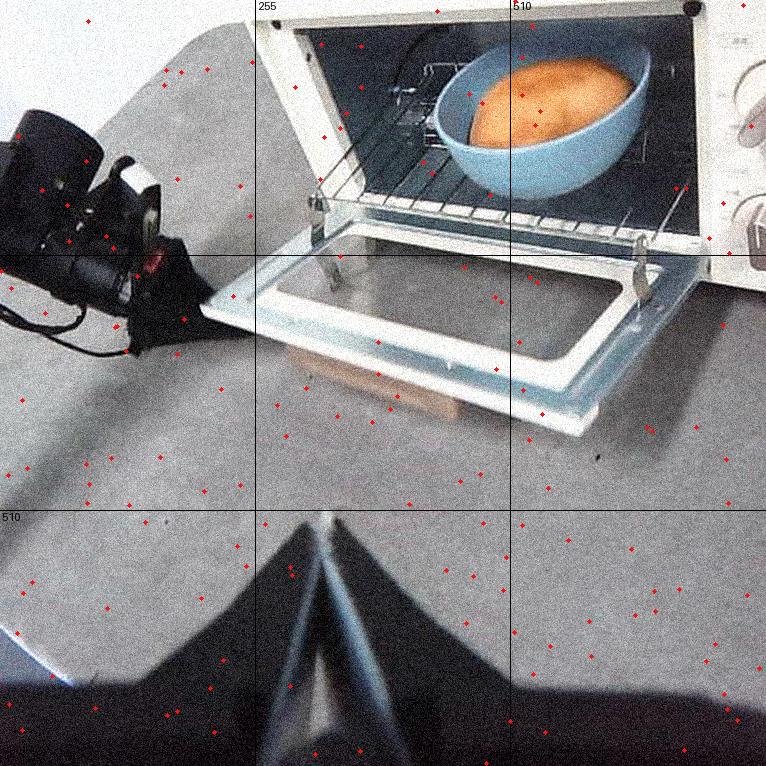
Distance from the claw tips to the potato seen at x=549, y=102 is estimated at 13.8 inches.
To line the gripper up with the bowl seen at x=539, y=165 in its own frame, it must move 1.7 inches up.
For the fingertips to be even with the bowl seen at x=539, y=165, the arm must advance 11.7 inches.
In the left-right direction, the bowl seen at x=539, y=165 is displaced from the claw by 4.4 inches right.
